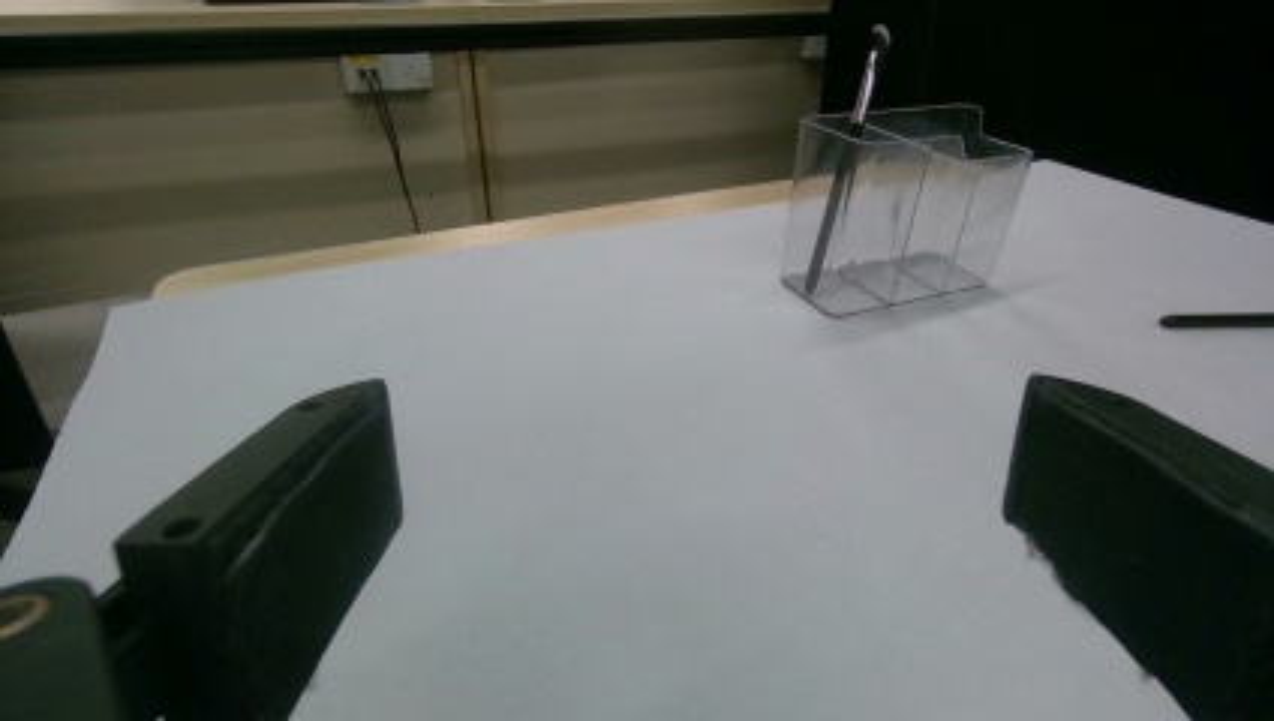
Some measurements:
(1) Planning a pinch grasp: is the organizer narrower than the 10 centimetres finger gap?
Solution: no
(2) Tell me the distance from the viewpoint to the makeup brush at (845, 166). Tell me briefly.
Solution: Depth: 34.0 centimetres.
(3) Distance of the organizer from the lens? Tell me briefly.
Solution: Around 34.2 centimetres.
